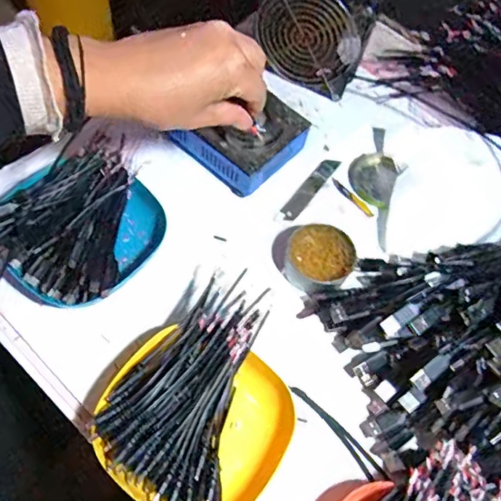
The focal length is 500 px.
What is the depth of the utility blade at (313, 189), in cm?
52.7
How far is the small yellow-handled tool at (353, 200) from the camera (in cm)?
52.5
